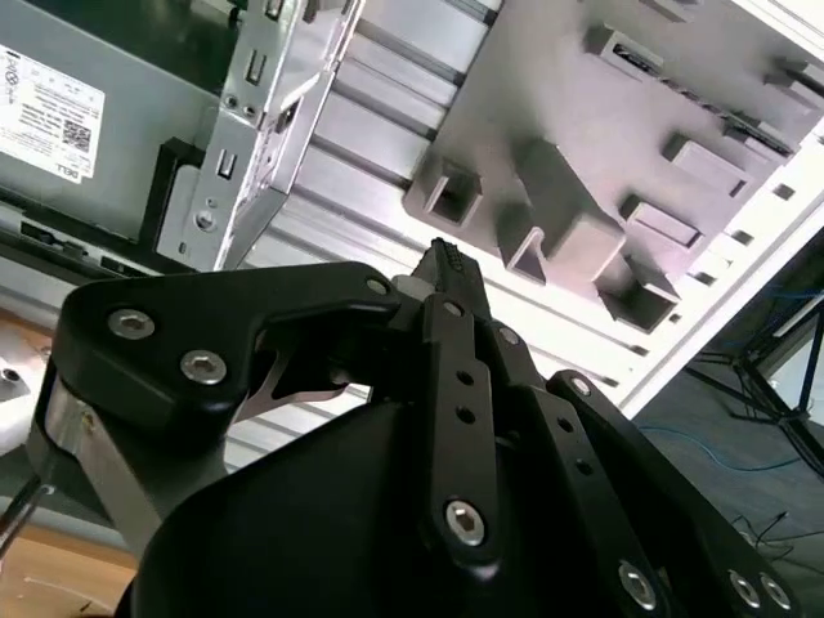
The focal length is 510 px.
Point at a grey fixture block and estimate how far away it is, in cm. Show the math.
Location: (685, 153)
Edges: (668, 144), (743, 188)
Size in the image = √((743 - 668)² + (188 - 144)²) = 87 px
True size ≈ 6.1 cm
Distance from the camera = focal length × true size / size in the image = 510 × 6.1 / 87 = 35.8 cm
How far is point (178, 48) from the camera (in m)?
0.22
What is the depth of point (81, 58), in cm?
18.8
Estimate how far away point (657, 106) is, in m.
0.33
